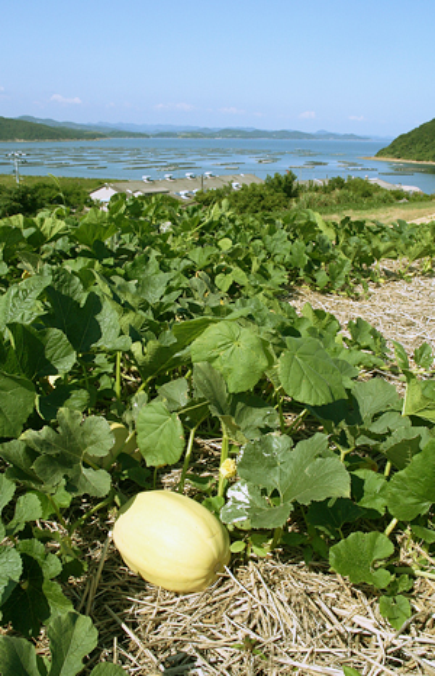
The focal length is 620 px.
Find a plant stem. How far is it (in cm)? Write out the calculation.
Pixel: (222, 460)
Endpoints: (221, 496), (225, 425)
Apparent size = sqrt((225 - 221)^2 + (496 - 425)^2) = 71 px
Actual size ≈ 17.4 cm
Depth = focal length * actual size / apparent size = 620 * 17.4 / 71 = 151.9 cm
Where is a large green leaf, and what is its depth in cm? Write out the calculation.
Pixel: (283, 479)
Endpoints: (222, 509), (337, 459)
Apparent size = sqrt((337 - 222)^2 + (509 - 459)^2) = 125 px
Actual size ≈ 27.0 cm
Depth = focal length * actual size / apparent size = 620 * 27.0 / 125 = 133.9 cm
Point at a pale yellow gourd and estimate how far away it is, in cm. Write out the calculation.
Pixel: (171, 541)
Endpoints: (119, 514), (222, 569)
Apparent size = sqrt((222 - 119)^2 + (569 - 514)^2) = 117 px
Actual size ≈ 25.4 cm
Depth = focal length * actual size / apparent size = 620 * 25.4 / 117 = 134.6 cm
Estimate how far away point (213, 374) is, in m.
1.418
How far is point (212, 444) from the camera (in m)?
1.789
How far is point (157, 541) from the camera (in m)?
1.357
